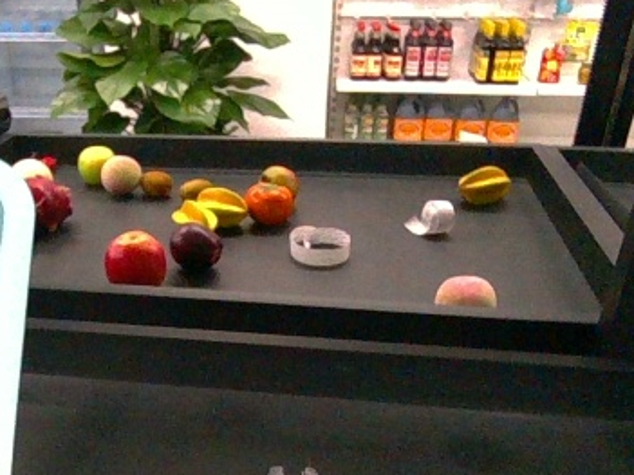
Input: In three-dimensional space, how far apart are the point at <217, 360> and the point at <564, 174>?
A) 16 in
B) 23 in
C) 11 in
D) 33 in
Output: D
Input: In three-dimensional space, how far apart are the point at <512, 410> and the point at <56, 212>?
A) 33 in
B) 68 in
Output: A
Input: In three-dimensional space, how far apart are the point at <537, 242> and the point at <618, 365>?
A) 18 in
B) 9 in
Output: A
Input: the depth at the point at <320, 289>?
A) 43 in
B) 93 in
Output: A
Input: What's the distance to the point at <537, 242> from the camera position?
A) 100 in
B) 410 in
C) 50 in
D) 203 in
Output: C
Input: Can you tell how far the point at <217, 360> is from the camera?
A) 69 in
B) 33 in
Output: B
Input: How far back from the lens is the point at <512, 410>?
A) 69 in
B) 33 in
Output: B
